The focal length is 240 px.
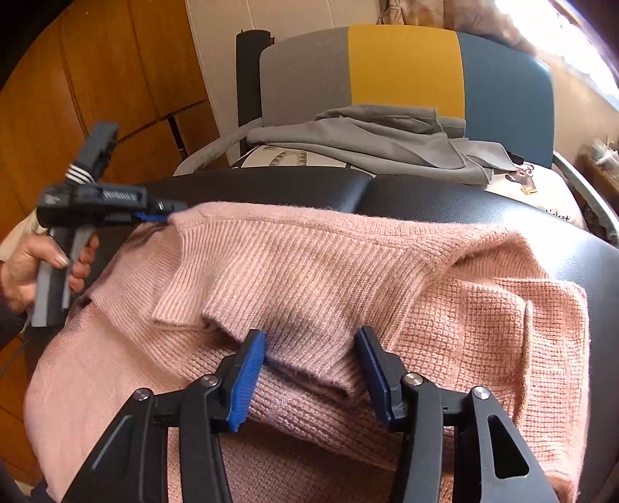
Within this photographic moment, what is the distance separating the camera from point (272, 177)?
345 millimetres

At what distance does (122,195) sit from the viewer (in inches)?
6.76

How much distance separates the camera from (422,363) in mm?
106

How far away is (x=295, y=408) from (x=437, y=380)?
7.3cm

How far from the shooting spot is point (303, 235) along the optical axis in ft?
0.535

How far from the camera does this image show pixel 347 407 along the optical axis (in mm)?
102

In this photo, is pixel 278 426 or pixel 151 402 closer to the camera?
pixel 151 402

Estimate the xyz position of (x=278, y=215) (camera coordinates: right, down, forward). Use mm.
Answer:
(-23, -43, 181)

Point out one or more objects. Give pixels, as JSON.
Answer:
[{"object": "chair", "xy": [406, 65]}]

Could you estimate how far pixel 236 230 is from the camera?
7.09 inches

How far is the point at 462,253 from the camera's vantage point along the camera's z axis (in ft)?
0.437

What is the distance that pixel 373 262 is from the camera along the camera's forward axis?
5.51 inches

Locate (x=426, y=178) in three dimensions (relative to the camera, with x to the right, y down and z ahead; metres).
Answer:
(0.162, -0.126, 0.280)

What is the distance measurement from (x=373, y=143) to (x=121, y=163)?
103.2cm

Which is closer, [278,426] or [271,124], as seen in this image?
[278,426]

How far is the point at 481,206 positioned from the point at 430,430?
27.4cm

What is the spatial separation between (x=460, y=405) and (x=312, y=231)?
136mm

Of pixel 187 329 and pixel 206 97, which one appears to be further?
pixel 206 97
